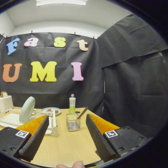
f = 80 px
| the green-labelled bottle at x=72, y=103 compared to the pale plate at x=27, y=109, nearer | the pale plate |
| depth at the white dish rack at x=10, y=117 | 28 centimeters |
| how much farther the point at x=99, y=96 is than the point at x=41, y=99 | 33 centimeters |
| the point at x=5, y=73 depth estimate | 57 centimeters |
| depth reading for the point at x=41, y=63 | 85 centimeters |
| straight-line distance the point at x=116, y=60 to the pale plate at x=27, y=109 | 112 centimeters |
| the point at x=116, y=60 z distance from camera | 93 centimeters |
